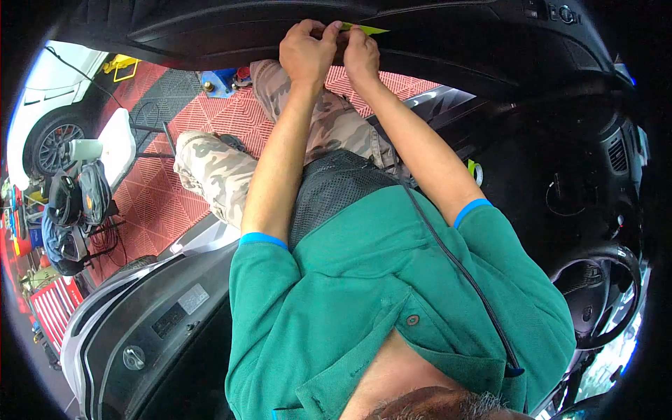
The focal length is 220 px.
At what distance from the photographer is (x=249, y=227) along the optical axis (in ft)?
0.940

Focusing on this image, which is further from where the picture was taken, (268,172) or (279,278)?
(268,172)

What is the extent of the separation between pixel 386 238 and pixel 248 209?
19.2 cm

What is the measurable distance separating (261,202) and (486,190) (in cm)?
81.3

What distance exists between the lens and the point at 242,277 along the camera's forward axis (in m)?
0.249

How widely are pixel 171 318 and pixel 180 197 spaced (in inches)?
33.69

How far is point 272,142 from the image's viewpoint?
0.957 ft

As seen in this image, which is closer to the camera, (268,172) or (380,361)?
(380,361)

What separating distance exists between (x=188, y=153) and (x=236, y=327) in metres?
0.406

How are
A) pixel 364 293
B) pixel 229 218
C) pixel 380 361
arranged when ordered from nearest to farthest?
1. pixel 380 361
2. pixel 364 293
3. pixel 229 218

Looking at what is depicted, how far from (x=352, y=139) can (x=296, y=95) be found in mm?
144

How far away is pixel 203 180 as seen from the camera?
417 millimetres

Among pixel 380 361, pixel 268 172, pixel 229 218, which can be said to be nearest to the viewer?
pixel 380 361

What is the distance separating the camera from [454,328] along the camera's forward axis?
0.145m

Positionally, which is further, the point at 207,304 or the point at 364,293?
the point at 207,304

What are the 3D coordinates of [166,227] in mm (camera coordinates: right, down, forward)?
(-963, 76, 998)

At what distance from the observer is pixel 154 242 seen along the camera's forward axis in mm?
1018

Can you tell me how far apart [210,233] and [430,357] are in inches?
30.29

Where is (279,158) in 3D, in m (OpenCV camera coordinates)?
(-0.071, -0.080, 0.290)

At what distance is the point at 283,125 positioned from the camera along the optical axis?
291mm

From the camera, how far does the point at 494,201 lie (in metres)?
0.697

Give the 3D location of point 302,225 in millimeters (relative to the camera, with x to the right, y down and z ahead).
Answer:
(-40, 15, 312)

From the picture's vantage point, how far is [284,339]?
0.193 m
